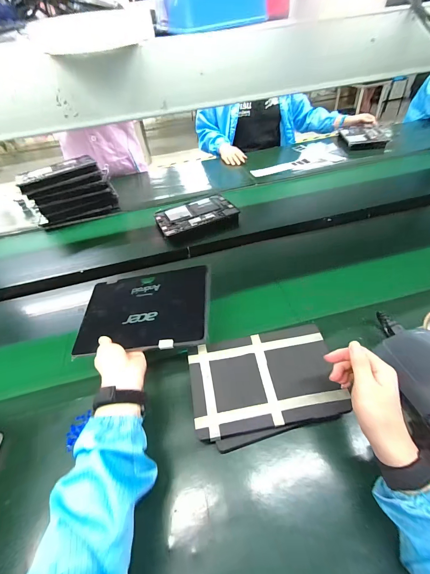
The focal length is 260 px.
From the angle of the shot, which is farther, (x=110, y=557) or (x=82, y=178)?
(x=82, y=178)

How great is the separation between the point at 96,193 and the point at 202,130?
78.0 cm

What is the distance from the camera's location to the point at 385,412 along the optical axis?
304 millimetres

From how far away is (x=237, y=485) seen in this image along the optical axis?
37.6 centimetres

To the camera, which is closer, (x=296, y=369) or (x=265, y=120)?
(x=296, y=369)

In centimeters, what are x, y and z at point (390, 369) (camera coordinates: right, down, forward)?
(22.2, 10.4, 32.8)

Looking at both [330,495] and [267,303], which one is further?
[267,303]

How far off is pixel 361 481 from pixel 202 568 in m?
0.245

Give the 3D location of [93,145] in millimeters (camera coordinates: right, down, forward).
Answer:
(-509, -594, 1091)

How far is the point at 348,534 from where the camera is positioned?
1.102 ft

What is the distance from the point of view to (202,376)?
44.4 cm

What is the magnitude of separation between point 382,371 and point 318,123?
5.145 feet

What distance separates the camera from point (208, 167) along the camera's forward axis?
1.400m

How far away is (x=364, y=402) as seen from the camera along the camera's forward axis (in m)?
0.316

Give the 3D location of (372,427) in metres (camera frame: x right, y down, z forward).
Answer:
(0.188, 0.167, 0.309)

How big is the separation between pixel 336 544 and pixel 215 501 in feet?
0.524

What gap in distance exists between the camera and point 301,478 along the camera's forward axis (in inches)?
14.82

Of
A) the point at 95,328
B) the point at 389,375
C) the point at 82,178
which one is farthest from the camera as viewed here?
the point at 82,178

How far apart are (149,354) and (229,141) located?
119.7cm

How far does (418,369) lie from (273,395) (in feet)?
0.734

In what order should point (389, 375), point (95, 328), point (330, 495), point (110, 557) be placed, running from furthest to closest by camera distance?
point (95, 328) > point (330, 495) > point (389, 375) > point (110, 557)

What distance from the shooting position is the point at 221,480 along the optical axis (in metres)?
0.381

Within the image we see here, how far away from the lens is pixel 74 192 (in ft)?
2.903
